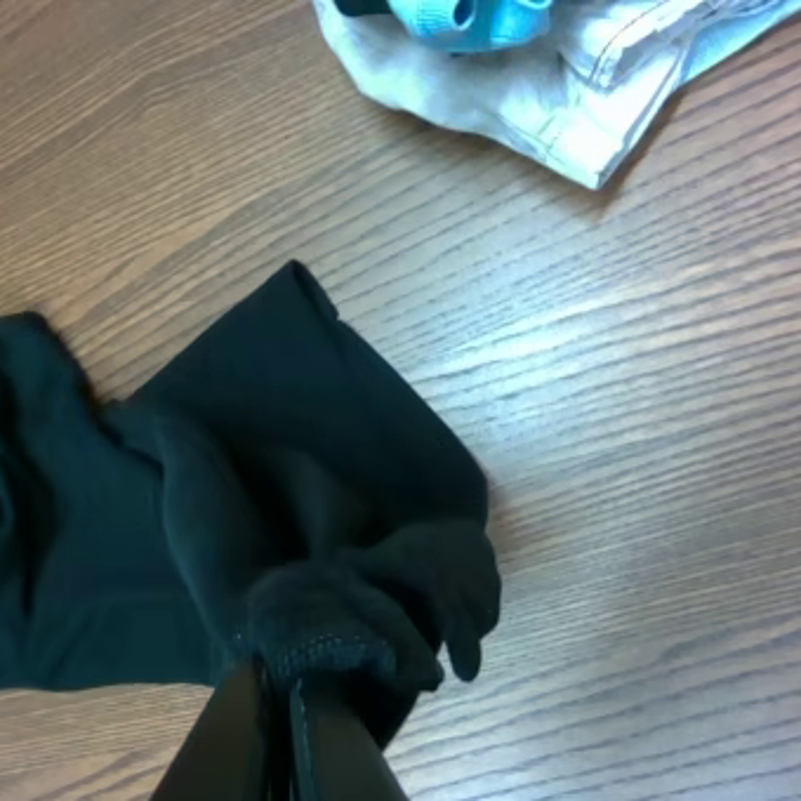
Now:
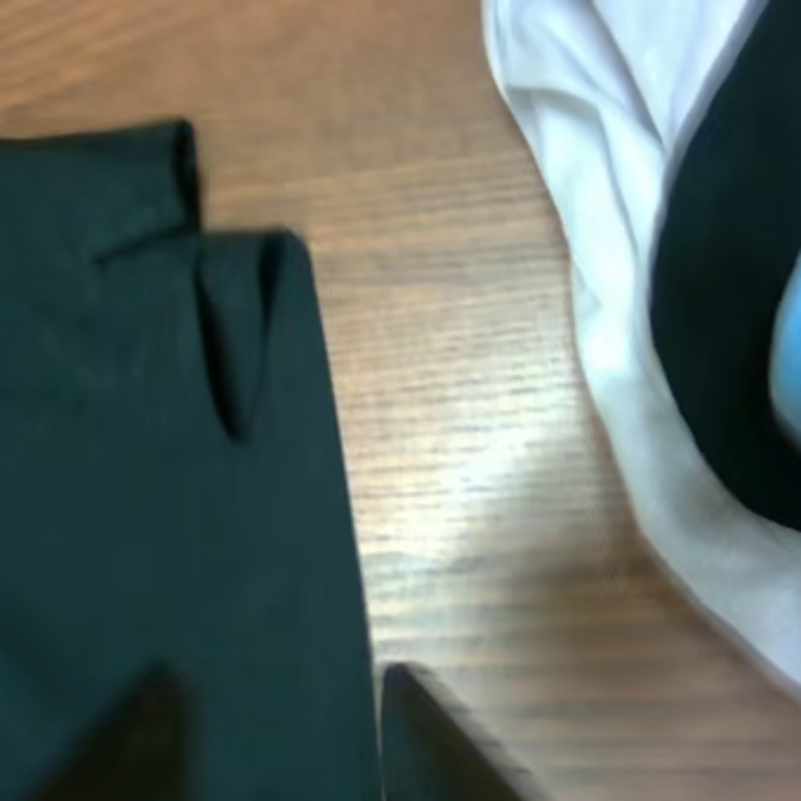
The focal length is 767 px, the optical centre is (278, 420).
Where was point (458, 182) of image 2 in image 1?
out of view
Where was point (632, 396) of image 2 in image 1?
[348, 44]
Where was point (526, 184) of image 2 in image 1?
out of view
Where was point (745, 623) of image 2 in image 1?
[408, 105]
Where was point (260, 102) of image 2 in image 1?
out of view
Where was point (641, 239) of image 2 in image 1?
out of view
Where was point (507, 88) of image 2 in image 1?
out of view
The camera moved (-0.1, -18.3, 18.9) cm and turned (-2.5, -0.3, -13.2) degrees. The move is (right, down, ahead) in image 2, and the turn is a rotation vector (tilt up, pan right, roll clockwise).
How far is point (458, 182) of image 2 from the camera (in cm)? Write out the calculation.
Match in image 1: out of view, so can't triangulate
Estimated depth ≈ 23.3 cm
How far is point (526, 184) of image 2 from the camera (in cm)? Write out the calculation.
Match in image 1: out of view, so can't triangulate
Estimated depth ≈ 22.5 cm
